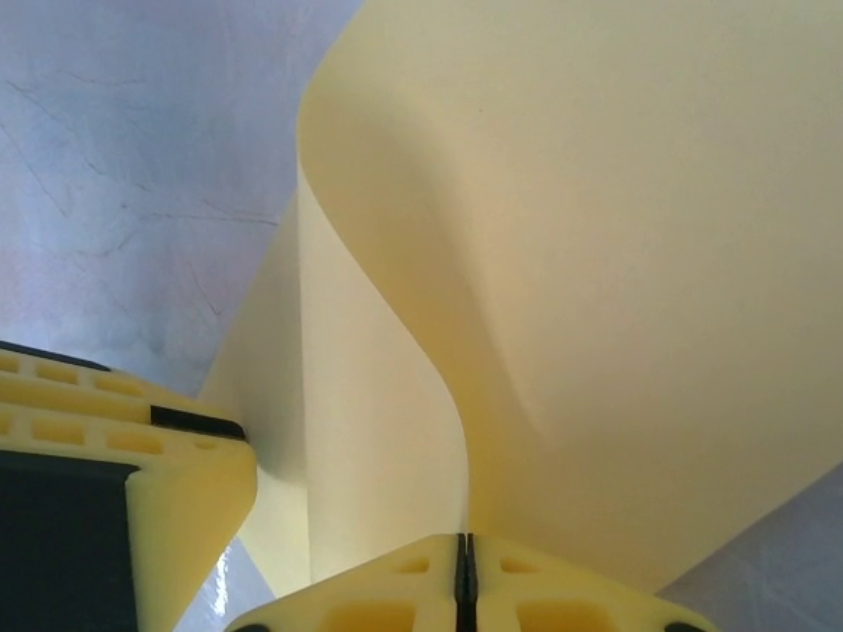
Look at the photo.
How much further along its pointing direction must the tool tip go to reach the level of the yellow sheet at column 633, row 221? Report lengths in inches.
Around 0.5 in forward.

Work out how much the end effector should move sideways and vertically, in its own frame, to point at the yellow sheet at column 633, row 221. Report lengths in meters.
Move 0.023 m right and 0.054 m up.

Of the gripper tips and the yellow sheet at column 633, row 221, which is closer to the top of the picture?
The yellow sheet at column 633, row 221 is closer to the top edge than the gripper tips.

